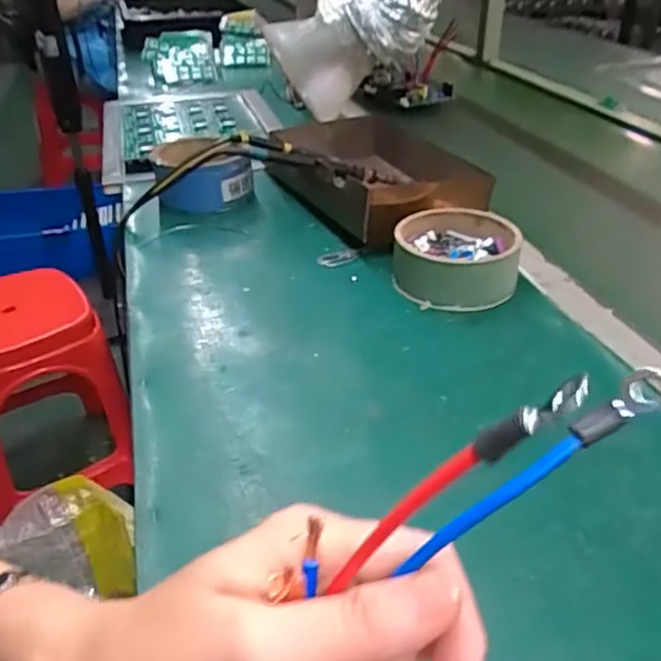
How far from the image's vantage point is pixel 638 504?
419 mm

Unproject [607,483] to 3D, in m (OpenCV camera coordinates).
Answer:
(0.182, 0.100, 0.427)

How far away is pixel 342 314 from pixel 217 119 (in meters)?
0.654

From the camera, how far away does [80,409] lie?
5.428 feet

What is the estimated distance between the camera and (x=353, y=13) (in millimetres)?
957

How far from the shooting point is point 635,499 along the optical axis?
42.2cm

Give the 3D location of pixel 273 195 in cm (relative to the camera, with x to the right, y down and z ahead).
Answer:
(-7.7, -18.3, 87.9)

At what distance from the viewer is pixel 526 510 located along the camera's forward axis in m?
0.403

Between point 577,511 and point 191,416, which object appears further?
point 191,416

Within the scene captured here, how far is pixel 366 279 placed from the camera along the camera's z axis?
0.676 metres

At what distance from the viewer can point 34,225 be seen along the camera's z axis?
91.22 inches

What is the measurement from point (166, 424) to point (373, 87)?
1068 mm

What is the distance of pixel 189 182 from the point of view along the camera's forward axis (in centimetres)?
79.8

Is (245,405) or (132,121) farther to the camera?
(132,121)

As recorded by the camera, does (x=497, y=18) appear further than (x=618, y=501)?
Yes

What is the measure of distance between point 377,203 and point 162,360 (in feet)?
0.971

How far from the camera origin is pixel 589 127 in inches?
56.59

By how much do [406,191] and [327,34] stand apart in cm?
39.7

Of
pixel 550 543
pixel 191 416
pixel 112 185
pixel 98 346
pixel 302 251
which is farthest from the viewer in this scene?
pixel 98 346

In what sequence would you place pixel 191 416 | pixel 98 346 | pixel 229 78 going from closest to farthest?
pixel 191 416, pixel 98 346, pixel 229 78

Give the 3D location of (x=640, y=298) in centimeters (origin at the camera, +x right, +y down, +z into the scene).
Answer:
(37.5, -3.9, 78.5)

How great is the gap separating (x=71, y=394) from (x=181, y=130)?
84.6 cm

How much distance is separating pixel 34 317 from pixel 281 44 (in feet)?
2.196
